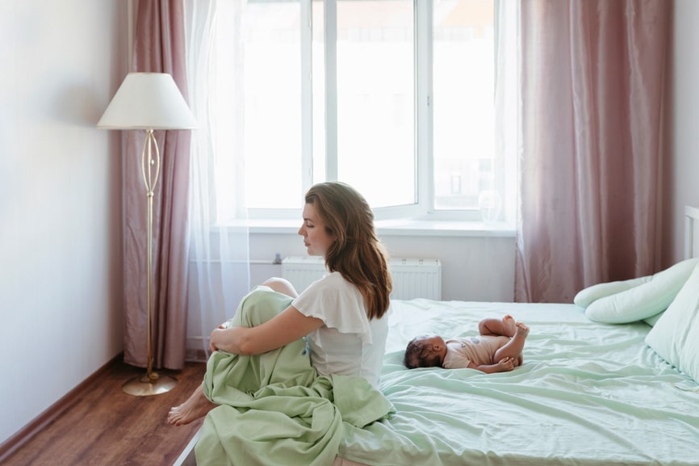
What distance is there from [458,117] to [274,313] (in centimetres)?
230

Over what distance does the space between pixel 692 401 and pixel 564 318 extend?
0.88 m

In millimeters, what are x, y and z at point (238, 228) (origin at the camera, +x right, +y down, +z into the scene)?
(-575, -21, 3707)

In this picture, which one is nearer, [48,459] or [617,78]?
[48,459]

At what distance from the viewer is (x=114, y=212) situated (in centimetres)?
371

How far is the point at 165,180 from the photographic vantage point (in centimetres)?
364

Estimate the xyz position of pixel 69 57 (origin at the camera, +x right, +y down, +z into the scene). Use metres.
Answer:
(-1.25, -0.78, 3.20)

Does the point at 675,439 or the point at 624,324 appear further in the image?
the point at 624,324

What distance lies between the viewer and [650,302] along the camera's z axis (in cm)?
264

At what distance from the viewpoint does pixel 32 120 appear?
2.90 meters

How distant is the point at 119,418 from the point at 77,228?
2.93 ft

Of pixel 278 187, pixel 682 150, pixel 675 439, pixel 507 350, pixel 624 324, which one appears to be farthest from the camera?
pixel 278 187

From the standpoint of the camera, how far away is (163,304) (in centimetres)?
371

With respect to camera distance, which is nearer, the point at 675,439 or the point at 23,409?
the point at 675,439

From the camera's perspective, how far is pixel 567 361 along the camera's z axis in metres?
2.36

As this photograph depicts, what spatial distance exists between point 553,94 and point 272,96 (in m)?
1.48

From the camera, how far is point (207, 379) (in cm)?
188

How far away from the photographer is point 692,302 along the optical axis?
7.64 feet

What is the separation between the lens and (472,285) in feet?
12.4

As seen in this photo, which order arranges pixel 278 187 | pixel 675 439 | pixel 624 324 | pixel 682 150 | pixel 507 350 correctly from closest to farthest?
pixel 675 439, pixel 507 350, pixel 624 324, pixel 682 150, pixel 278 187

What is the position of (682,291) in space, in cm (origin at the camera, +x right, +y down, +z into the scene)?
(113, 20, 244)

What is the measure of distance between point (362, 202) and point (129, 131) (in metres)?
2.12

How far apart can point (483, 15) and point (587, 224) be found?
127 centimetres
